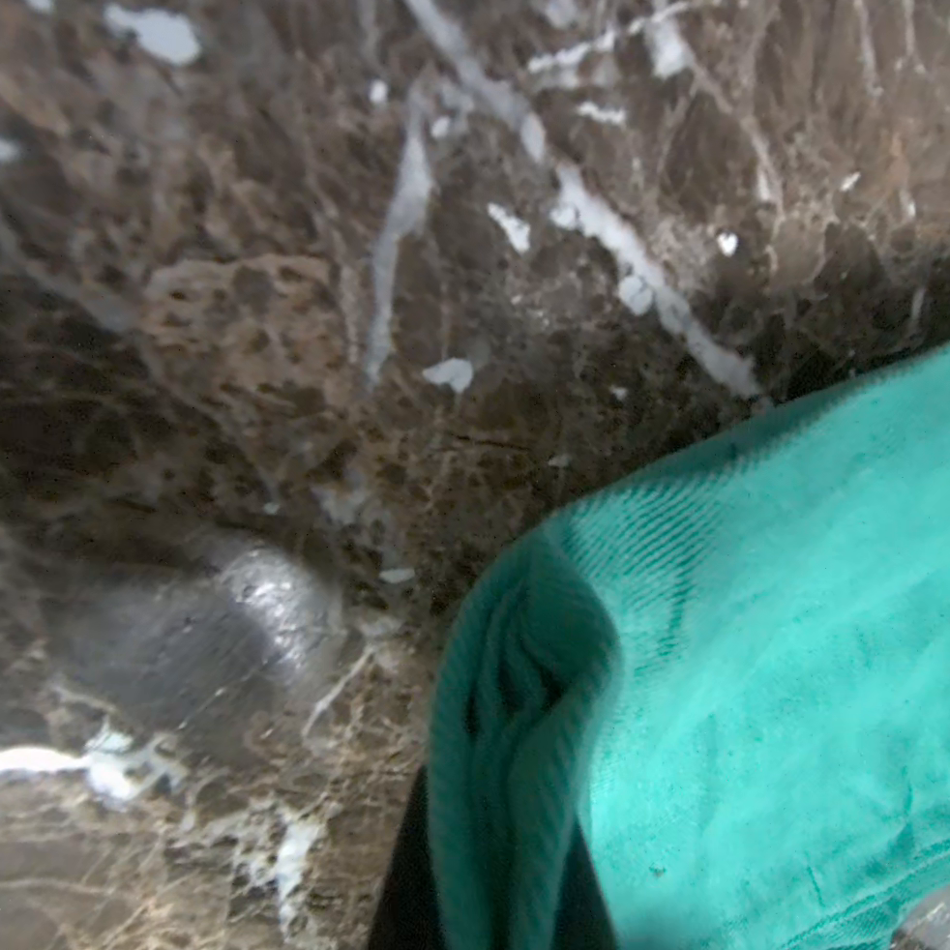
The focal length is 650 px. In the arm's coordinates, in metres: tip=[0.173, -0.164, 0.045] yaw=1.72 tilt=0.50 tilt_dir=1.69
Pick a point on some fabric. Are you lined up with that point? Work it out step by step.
Fabric: pixel (803, 662)
Spot straight below the gripper: (423, 641)
Offset right in the image ≈ 0.095 m
Offset up in the image ≈ -0.039 m
Image right, in the arm's axes = (cos(yaw), sin(yaw)) = (cos(1.72), sin(1.72)) = (-0.149, 0.989)
Image up, in the arm's axes = (-sin(yaw), cos(yaw)) = (-0.989, -0.149)
Move = offset right * image right + offset up * image up = 0.095 * (-0.149, 0.989) + (-0.039) * (-0.989, -0.149) = (0.024, 0.100) m
Target = tip + move = (0.173, -0.164) + (0.024, 0.100) = (0.197, -0.064) m
Length of the move = sqrt(0.024^2 + 0.100^2) = 0.103 m
Lined up (within 0.02 m)? 0.103 >= 0.02, so no
